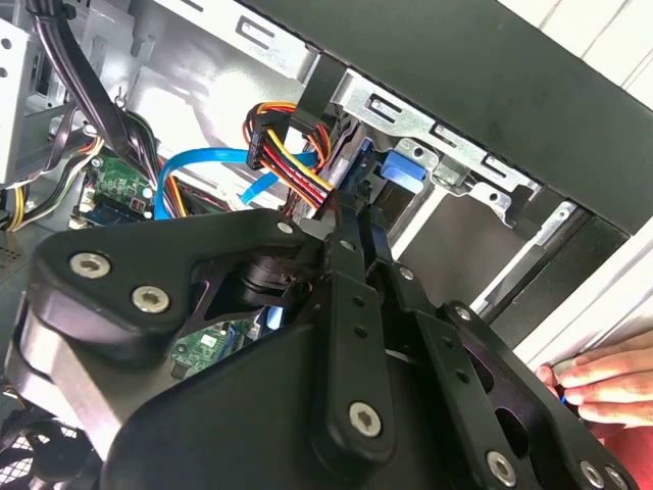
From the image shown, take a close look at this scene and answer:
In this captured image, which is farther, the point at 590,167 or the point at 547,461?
the point at 590,167

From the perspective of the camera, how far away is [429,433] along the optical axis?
0.078 metres

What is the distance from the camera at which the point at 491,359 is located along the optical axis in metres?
0.106

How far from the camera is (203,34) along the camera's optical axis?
27.9cm

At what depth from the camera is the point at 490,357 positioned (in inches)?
4.18

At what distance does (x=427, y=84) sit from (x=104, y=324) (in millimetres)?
111

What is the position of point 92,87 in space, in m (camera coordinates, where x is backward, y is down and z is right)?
(-0.177, -0.068, -0.103)

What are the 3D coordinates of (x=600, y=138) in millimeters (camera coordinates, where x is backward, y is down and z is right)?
(-133, -35, 92)

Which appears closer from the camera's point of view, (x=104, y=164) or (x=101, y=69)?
(x=101, y=69)

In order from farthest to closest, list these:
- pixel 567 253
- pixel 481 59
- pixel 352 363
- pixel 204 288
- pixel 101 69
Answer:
pixel 101 69
pixel 567 253
pixel 481 59
pixel 204 288
pixel 352 363

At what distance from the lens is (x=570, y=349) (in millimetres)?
406

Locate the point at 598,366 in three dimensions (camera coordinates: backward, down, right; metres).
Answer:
(-0.372, 0.116, 0.255)

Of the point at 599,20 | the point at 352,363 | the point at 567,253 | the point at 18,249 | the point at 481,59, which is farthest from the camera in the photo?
the point at 18,249

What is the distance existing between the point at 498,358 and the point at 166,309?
0.273 ft

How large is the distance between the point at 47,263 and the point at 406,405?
7.1cm

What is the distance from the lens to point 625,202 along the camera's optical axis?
143mm

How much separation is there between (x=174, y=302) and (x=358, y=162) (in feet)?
0.367

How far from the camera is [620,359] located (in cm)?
36.3

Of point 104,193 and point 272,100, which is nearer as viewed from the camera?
point 272,100

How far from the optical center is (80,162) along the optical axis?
0.300 m

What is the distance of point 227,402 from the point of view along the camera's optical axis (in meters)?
0.065

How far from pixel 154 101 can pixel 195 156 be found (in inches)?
5.83

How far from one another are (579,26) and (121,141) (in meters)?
0.302
